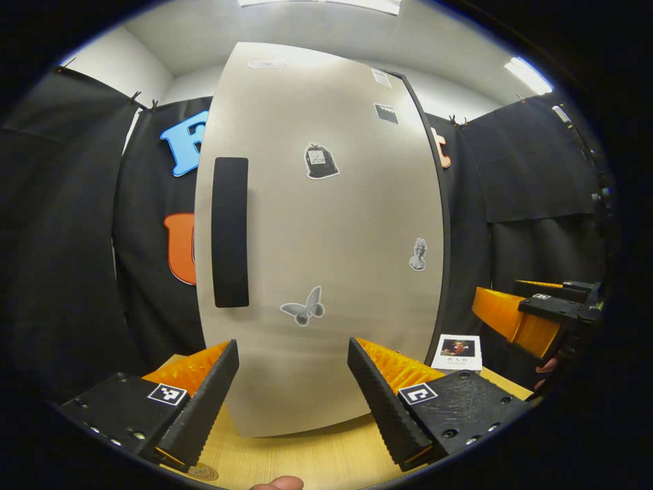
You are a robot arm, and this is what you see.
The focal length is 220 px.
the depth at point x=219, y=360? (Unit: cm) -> Approximately 10.3 centimeters.
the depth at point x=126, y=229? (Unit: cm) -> Approximately 54.3 centimeters.
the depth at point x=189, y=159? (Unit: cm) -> Approximately 64.6 centimeters.
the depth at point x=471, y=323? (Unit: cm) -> Approximately 93.2 centimeters.
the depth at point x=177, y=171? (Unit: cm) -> Approximately 63.4 centimeters.
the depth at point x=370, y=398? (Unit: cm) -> Approximately 9.0 centimeters.
